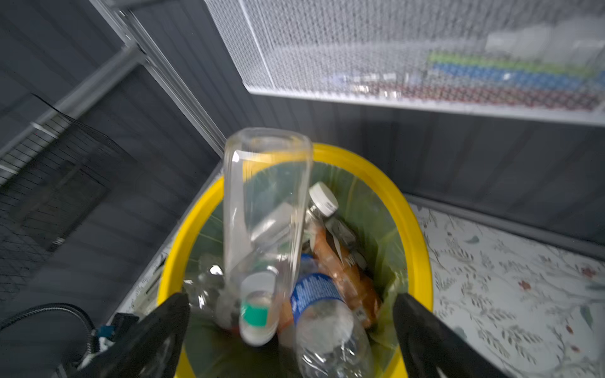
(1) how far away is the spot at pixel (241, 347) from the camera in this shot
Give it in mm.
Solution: About 255 mm from the camera.
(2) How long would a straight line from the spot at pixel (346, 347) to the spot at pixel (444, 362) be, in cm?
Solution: Approximately 14.8 cm.
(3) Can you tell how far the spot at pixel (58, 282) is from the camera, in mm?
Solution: Somewhere near 525 mm.
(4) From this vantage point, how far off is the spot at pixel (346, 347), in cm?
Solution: Roughly 18.7 cm from the viewpoint.
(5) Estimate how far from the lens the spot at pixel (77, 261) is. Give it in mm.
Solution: 547 mm, roughly.
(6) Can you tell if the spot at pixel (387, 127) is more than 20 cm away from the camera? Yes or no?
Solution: Yes.
